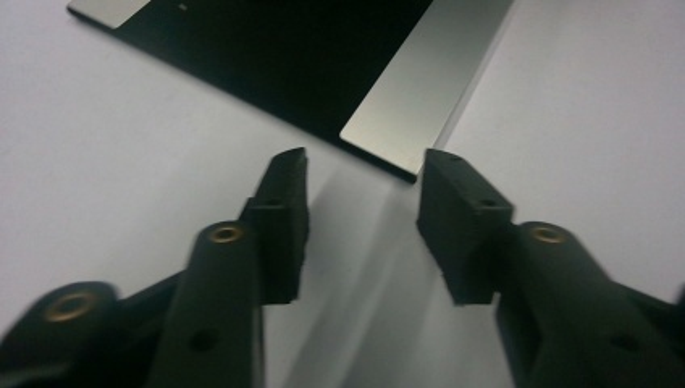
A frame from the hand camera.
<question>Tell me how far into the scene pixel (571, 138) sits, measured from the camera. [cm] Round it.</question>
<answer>12</answer>
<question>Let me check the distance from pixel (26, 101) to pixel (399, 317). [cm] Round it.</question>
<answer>15</answer>
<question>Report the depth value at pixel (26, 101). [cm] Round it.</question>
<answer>13</answer>
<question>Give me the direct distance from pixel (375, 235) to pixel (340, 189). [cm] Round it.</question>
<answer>2</answer>
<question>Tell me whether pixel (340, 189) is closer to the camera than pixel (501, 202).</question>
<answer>No</answer>
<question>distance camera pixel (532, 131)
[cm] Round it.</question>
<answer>12</answer>
